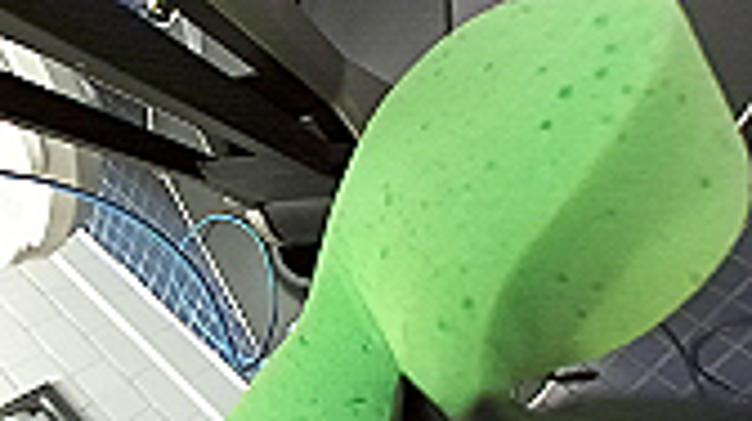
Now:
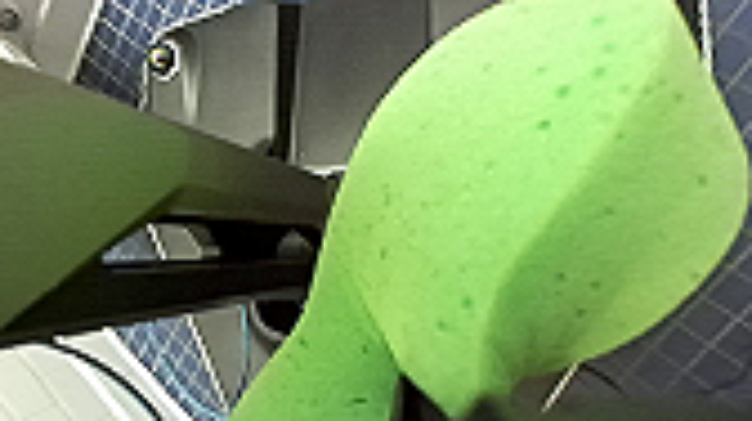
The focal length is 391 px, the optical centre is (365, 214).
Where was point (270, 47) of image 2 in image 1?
out of view
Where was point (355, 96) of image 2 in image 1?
[368, 25]
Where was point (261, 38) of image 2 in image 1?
out of view
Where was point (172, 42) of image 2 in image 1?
out of view
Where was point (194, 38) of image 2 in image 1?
out of view
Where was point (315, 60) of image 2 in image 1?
out of view
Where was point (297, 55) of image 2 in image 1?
out of view
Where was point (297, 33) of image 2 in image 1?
out of view
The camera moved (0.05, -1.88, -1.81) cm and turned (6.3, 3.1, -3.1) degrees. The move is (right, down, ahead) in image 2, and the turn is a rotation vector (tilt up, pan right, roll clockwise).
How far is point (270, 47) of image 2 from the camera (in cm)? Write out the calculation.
In image 1: out of view, so can't triangulate
Depth by eye ≈ 48.3 cm
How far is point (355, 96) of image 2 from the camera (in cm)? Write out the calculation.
In image 1: (368, 25)
Lens distortion: small
Corrected for the turn = (368, 25) rotated by (-6.3, -3.1, 3.1) degrees = (356, 75)
Parallax in y = 75 − 96 = -21 px
Pixels from centre = 75 − 214 = -139 px
Depth = (focal length × move down − pixels from centre × move ahead) ÷ parallax = (391 × (-1.88) − (-139) × (-1.81)) ÷ (-21) = (-735.08 − 251.59) ÷ (-21) = -986.67 ÷ (-21) = 47.0 cm
